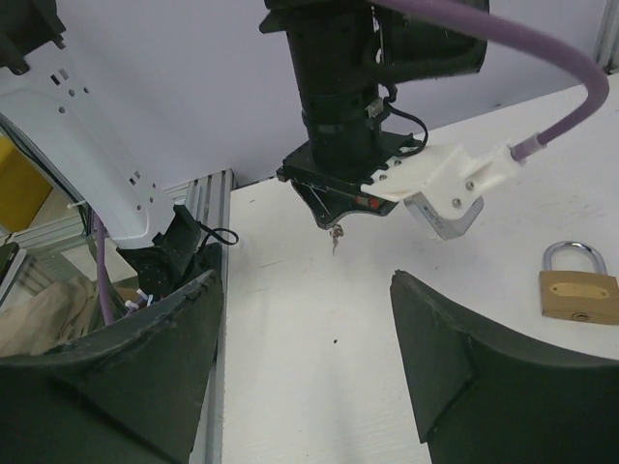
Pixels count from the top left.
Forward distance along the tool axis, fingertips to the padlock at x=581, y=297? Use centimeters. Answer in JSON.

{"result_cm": 10.4}

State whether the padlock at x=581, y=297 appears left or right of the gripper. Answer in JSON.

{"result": "right"}

